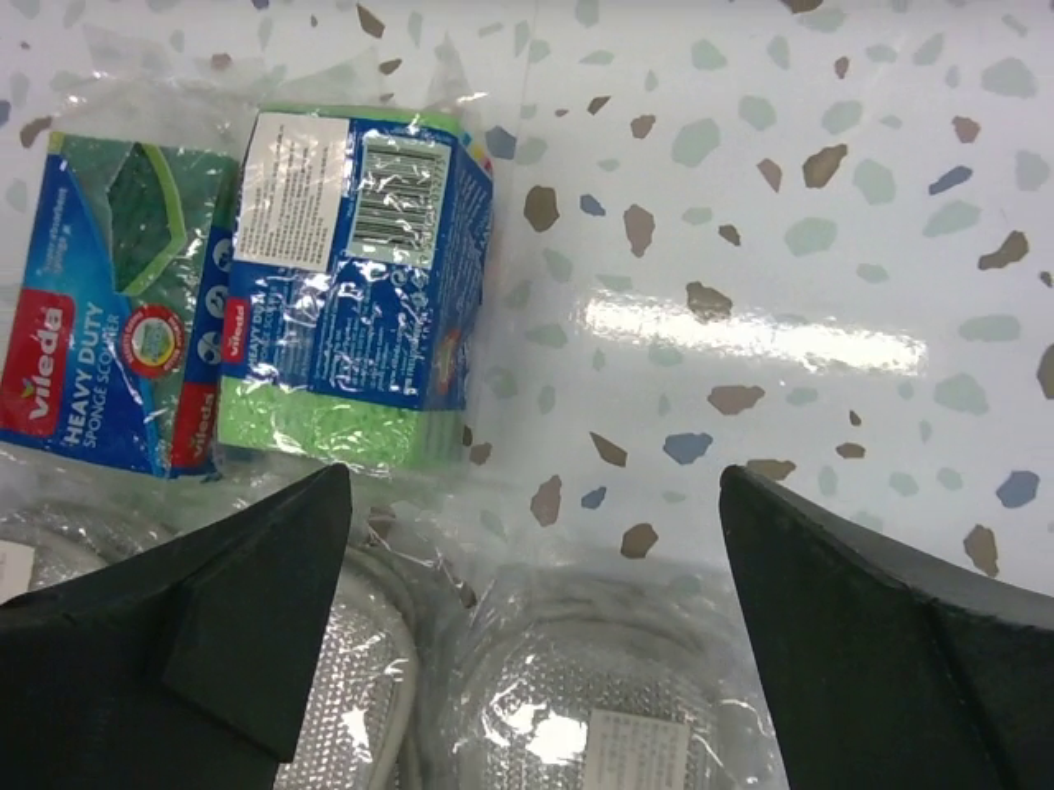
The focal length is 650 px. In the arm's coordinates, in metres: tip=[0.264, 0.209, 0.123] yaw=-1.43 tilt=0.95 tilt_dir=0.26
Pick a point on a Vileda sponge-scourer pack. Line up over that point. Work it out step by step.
Vileda sponge-scourer pack: pixel (364, 218)
Where the gripper would land: (585, 468)
Offset right in the picture: about -0.063 m
Offset up in the picture: about 0.082 m
Picture right, in the arm's axes = (cos(yaw), sin(yaw)) = (cos(-1.43), sin(-1.43)) = (0.140, -0.990)
Picture up, in the arm's axes = (-sin(yaw), cos(yaw)) = (0.990, 0.140)
Move = offset right * picture right + offset up * picture up = -0.063 * (0.140, -0.990) + 0.082 * (0.990, 0.140) = (0.072, 0.074) m
Goal = tip + move = (0.264, 0.209) + (0.072, 0.074) = (0.336, 0.283) m
Length of the move = sqrt(0.072^2 + 0.074^2) = 0.103 m
Already lined up (within 0.02 m)? 0.103 >= 0.02, so no
